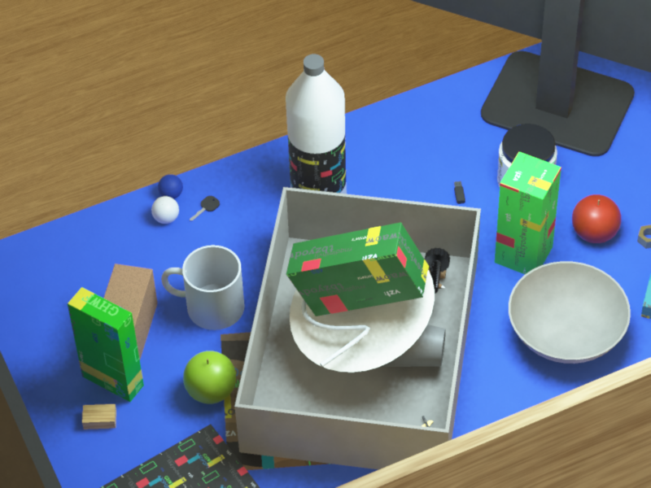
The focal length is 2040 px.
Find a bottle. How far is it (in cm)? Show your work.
Position in the image: (316, 130)
Endpoints: (287, 125), (344, 124)
Size in the image = sqrt((344 - 287)**2 + (125 - 124)**2) = 57 px
True size ~ 8.5 cm
Depth = focal length * true size / size in the image = 2040 * 8.5 / 57 = 304.2 cm
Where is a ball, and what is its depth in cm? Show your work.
Position in the image: (170, 186)
Endpoints: (158, 183), (182, 188)
Size in the image = sqrt((182 - 158)**2 + (188 - 183)**2) = 25 px
True size ~ 4.0 cm
Depth = focal length * true size / size in the image = 2040 * 4.0 / 25 = 326.4 cm
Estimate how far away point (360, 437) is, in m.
2.860
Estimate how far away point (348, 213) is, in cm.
310.6
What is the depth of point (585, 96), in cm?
333.5
